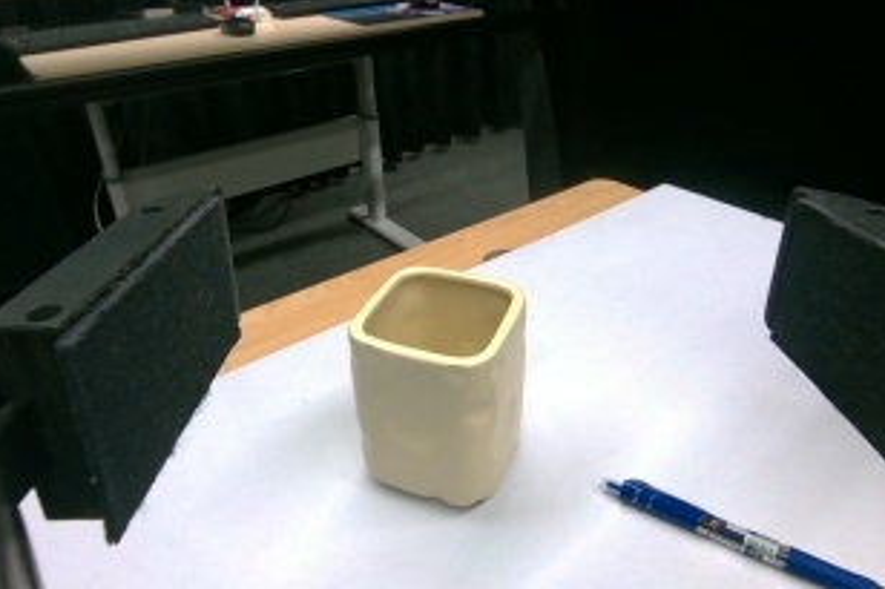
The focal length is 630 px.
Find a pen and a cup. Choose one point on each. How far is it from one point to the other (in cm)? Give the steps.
Pen: at (739, 535), depth ≈ 32.2 cm
Cup: at (438, 377), depth ≈ 30.2 cm
Offset in the image plane ≈ 17.8 cm
Depth offset = 32.2 − 30.2 = 2.0 cm
Straight-line distance = √(offset in the image plane² + depth offset²) = √(17.8² + 2.0²) = 17.9 cm
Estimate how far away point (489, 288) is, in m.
0.359
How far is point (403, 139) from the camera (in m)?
2.618
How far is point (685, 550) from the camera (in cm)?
32.3
